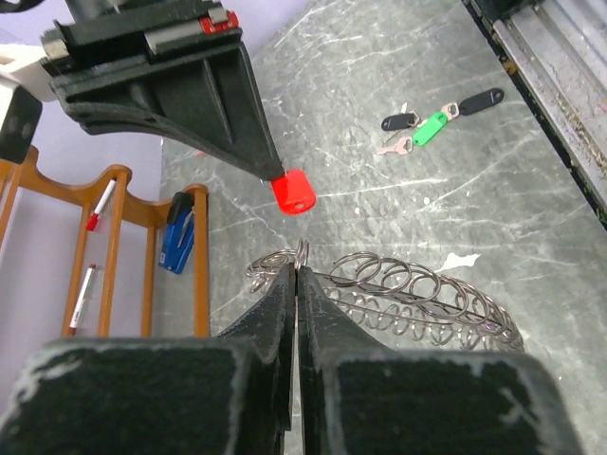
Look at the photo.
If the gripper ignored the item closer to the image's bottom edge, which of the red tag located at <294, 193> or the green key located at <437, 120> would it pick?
the green key
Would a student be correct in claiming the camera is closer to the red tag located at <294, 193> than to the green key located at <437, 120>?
yes
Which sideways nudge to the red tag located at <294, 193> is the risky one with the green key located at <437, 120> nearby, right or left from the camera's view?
right
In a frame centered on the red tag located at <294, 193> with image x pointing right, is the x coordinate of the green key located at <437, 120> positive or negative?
positive
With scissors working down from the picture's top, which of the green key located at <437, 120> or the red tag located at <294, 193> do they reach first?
the green key
